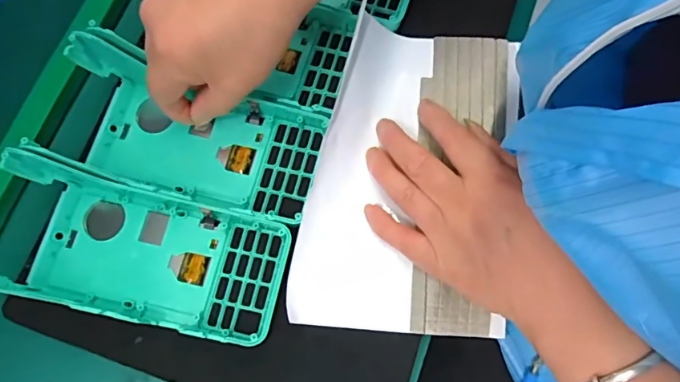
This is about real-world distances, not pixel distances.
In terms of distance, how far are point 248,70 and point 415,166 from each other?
0.365 feet

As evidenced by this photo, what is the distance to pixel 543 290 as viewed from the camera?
0.890 feet

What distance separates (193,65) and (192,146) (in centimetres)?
7.9

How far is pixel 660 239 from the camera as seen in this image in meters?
0.161

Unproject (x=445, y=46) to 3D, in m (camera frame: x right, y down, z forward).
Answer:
(0.073, -0.101, 0.343)

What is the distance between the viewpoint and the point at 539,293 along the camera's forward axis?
0.272 m

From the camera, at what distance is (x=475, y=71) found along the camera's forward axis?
0.334 meters

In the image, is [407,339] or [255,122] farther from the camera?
[255,122]

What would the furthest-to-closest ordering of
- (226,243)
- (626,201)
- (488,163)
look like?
(226,243), (488,163), (626,201)

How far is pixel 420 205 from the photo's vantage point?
0.949ft

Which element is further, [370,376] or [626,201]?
[370,376]

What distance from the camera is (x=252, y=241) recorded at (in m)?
0.311

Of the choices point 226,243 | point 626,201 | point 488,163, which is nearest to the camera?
point 626,201

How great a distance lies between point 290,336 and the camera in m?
0.286

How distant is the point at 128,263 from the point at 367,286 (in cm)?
15.0

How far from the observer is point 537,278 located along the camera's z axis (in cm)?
27.2

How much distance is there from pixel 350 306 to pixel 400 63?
0.543 ft

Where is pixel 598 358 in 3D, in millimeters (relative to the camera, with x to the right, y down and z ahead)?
(135, 87, 257)

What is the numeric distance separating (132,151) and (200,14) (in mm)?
120

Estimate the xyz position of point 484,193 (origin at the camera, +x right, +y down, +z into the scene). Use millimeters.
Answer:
(81, 1, 275)

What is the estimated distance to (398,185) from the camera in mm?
298

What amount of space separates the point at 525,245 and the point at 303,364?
0.471 ft

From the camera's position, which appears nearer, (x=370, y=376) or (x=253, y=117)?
(x=370, y=376)
